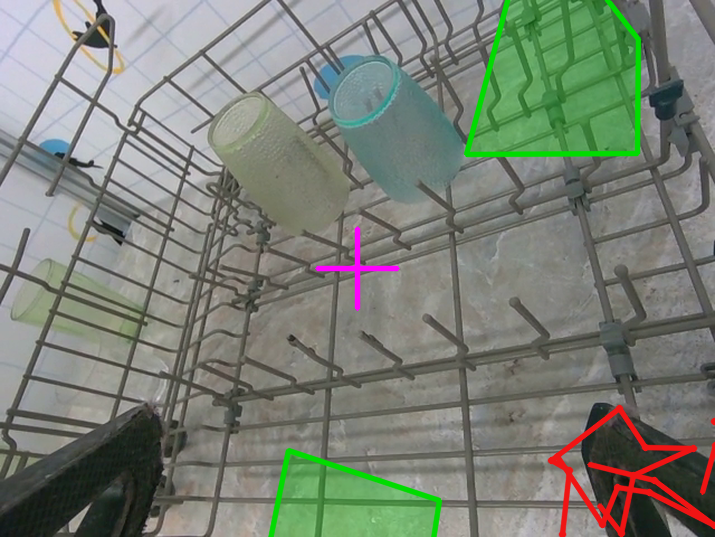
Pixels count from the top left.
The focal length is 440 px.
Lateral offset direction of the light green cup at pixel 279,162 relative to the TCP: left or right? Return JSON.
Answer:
{"estimate": "left"}
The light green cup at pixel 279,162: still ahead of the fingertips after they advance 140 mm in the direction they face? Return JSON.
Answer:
{"estimate": true}
